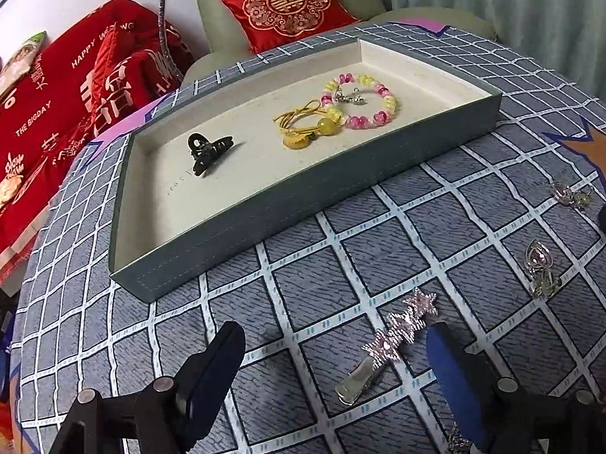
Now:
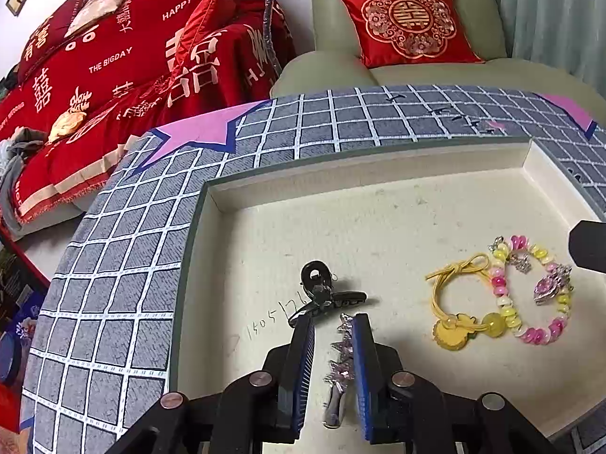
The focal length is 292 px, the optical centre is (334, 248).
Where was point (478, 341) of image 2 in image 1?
[320, 140]
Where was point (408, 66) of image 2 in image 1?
[291, 42]
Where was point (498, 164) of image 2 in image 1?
[337, 63]
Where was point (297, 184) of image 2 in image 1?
[193, 115]
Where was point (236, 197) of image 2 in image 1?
[155, 138]
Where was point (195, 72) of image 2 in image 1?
[112, 100]
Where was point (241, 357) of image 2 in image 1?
[164, 207]
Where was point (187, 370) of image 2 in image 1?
[126, 213]
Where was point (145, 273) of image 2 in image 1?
[99, 208]
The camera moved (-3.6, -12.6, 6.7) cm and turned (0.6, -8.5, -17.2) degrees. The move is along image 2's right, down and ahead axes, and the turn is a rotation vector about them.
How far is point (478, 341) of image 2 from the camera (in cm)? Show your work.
Match in image 1: (320, 140)
Lens distortion: too large to triangulate
Depth ≈ 14.1 cm
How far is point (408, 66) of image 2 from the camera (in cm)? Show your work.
Match in image 1: (291, 42)
Lens distortion: too large to triangulate
Depth ≈ 73.2 cm
